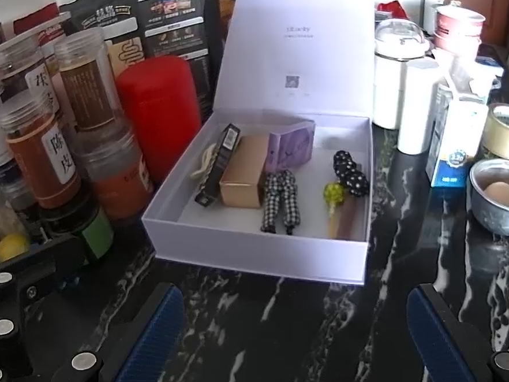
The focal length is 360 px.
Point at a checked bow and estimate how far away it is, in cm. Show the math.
Position in the image: (280, 201)
Edge pixels: (263, 200), (298, 203)
Size in the image = √((298 - 263)² + (203 - 200)²) = 35 px
Real size ≈ 3.9 cm
Depth = focal length · real size / size in the image = 360 · 3.9 / 35 = 40.1 cm
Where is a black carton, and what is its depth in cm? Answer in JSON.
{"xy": [220, 166], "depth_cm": 41.4}
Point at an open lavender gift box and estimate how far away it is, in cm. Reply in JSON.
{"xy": [257, 253], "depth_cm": 32.9}
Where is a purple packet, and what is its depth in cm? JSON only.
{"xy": [295, 146], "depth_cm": 43.1}
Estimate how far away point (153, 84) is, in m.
0.379
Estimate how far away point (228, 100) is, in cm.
49.2
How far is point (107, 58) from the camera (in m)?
0.321
